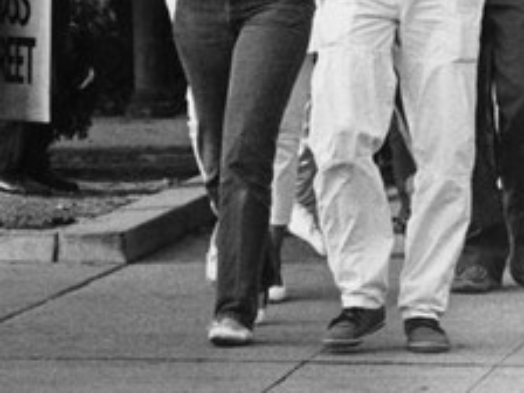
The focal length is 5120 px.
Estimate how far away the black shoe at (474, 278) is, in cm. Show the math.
Opposite edges: (454, 278), (502, 278)
Actual size parallel to the image plane ≈ 14.9 cm
Apparent size = 502 - 454 = 48 px
Distance from the camera = focal length × actual size / apparent size = 5120 × 14.9 / 48 = 1589.3 cm
